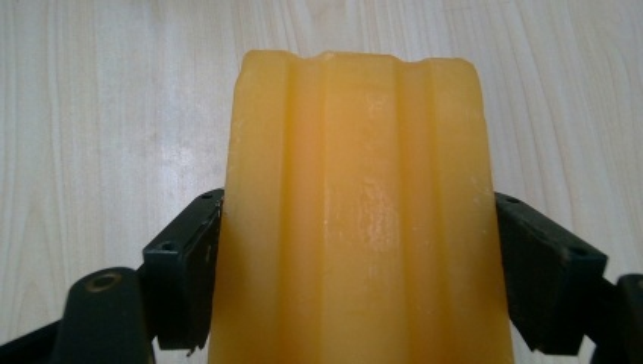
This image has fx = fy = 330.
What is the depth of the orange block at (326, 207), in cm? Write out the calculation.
True size ≈ 6.6 cm
Edge pixels: (225, 207), (493, 207)
Size in the image = 493 - 225 = 268 px
Depth = focal length * true size / size in the image = 330 * 6.6 / 268 = 8.1 cm
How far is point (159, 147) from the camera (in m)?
0.189
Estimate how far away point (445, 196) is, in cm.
8.0
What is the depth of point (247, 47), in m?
0.199
